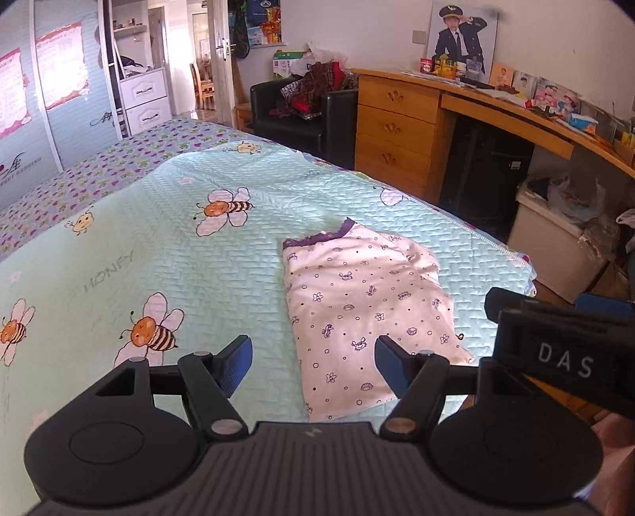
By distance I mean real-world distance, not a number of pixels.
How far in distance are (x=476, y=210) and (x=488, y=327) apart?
1.026m

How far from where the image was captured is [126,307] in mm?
394

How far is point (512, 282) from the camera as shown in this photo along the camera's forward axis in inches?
16.25

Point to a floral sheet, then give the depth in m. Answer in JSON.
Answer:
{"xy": [118, 159], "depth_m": 0.944}

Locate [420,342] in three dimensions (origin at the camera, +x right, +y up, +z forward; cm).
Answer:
(13.0, -9.0, 33.4)

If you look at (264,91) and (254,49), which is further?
(254,49)

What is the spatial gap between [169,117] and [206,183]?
1807mm

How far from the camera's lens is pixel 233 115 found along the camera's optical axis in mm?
2146

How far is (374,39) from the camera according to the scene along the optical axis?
1362mm

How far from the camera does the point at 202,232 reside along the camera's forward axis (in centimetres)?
52.9

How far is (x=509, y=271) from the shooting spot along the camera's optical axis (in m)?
0.428

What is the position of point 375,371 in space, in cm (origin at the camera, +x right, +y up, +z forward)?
(7.1, -11.8, 32.1)

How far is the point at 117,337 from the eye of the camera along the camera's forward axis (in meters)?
0.350

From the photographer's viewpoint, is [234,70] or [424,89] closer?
[424,89]

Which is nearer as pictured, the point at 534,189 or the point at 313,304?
the point at 313,304

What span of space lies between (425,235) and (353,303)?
0.718 feet

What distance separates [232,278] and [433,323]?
29.3cm

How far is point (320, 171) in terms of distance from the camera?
715 mm
